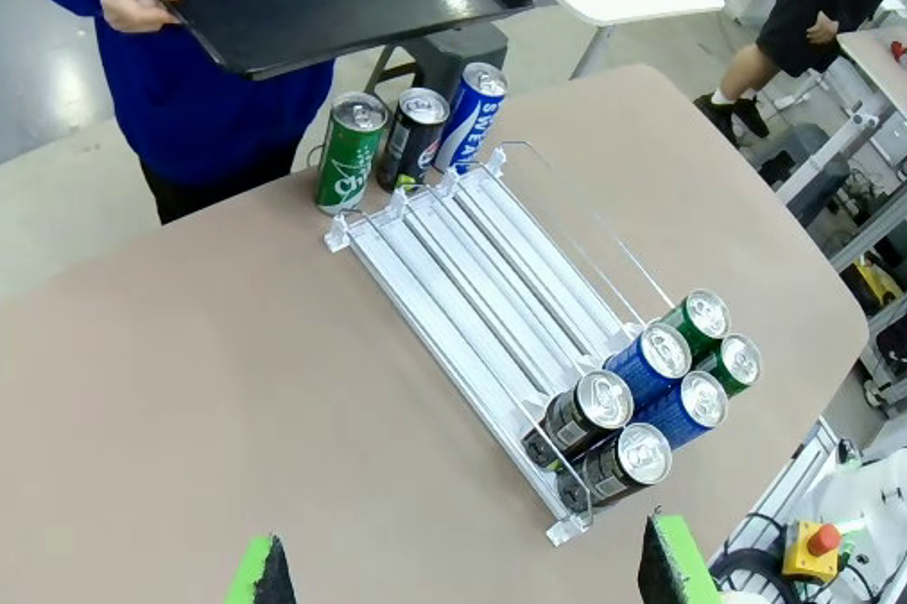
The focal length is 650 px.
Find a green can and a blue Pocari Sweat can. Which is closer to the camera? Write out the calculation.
Green can: pixel (359, 115), depth: about 56.3 cm
Blue Pocari Sweat can: pixel (694, 407), depth: about 51.1 cm
Compare the depths: 51.1 < 56.3
Closer: blue Pocari Sweat can
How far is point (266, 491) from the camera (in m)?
0.533
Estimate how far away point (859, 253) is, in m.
1.790
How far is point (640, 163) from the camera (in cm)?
85.0
